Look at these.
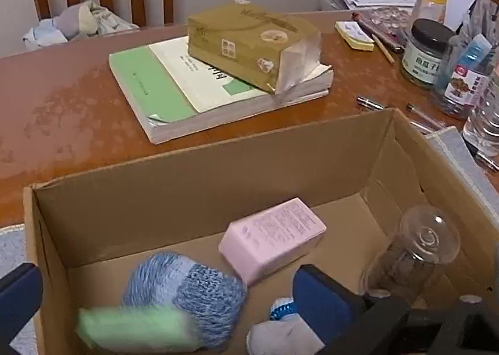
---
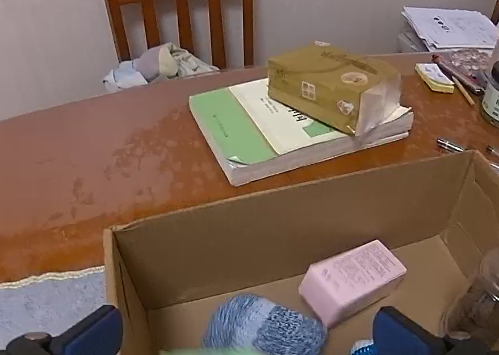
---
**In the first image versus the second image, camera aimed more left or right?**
right

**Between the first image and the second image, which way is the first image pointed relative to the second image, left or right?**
right

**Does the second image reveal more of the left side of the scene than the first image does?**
yes

